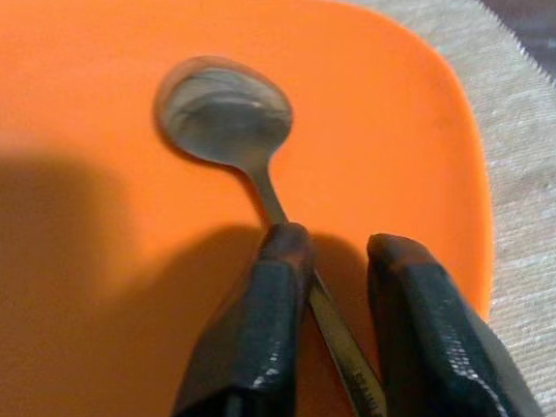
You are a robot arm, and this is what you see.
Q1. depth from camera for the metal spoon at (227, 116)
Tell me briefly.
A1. The depth at the metal spoon at (227, 116) is 0.144 metres.

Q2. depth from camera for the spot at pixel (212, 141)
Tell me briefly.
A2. The depth at the spot at pixel (212, 141) is 0.139 metres.

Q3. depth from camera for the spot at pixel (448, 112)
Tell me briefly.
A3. The depth at the spot at pixel (448, 112) is 0.150 metres.

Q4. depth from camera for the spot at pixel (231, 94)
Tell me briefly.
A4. The depth at the spot at pixel (231, 94) is 0.149 metres.

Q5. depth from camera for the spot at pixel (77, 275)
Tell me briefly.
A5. The depth at the spot at pixel (77, 275) is 0.117 metres.

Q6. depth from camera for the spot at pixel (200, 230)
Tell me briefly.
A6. The depth at the spot at pixel (200, 230) is 0.124 metres.

